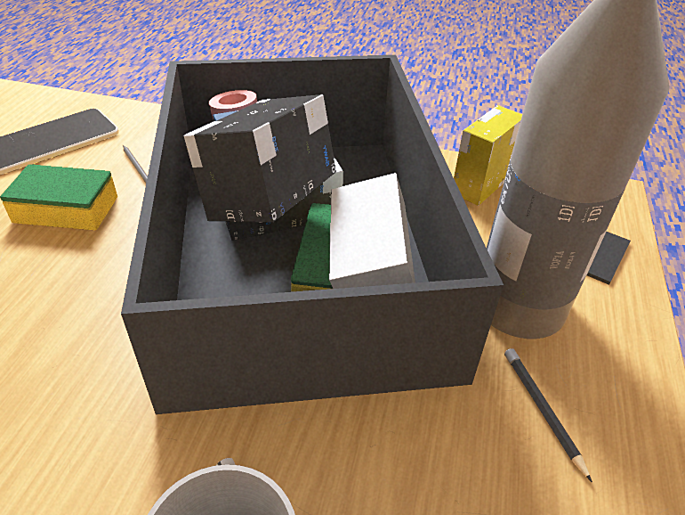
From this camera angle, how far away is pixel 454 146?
7.701 feet

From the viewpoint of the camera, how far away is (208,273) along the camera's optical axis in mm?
570

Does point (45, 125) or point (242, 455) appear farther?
point (45, 125)

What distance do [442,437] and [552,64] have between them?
28.3 centimetres

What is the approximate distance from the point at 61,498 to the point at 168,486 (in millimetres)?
73

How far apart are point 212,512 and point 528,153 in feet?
1.06

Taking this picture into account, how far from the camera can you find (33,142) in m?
0.72

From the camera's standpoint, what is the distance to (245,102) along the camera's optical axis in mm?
628

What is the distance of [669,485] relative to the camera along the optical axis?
0.43 metres

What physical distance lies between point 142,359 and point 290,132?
0.21 metres

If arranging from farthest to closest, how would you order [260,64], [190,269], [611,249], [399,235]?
1. [260,64]
2. [611,249]
3. [190,269]
4. [399,235]

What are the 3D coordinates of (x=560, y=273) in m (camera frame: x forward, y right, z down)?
(0.469, 0.177, 0.013)

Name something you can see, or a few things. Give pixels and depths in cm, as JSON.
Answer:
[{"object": "box", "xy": [486, 153], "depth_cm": 62.4}, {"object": "pencil", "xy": [547, 412], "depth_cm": 46.0}, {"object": "phone", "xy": [46, 141], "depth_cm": 72.5}, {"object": "block", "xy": [369, 235], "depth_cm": 48.4}]

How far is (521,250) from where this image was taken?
468 mm

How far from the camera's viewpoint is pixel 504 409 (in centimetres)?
47.1

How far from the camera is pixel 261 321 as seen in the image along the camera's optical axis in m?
0.40

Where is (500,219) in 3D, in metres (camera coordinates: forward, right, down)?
(0.480, 0.131, -0.031)

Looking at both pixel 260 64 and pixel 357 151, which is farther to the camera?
pixel 357 151
